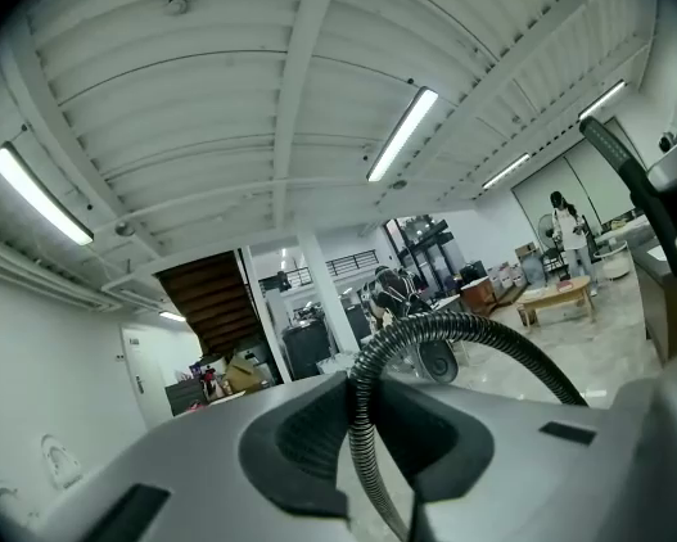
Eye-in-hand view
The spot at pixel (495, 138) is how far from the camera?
226.0 centimetres
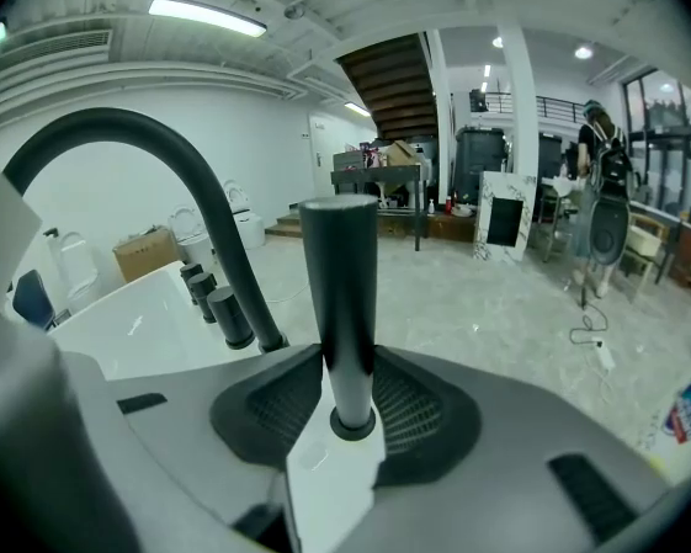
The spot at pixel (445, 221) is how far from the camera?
189.5 centimetres
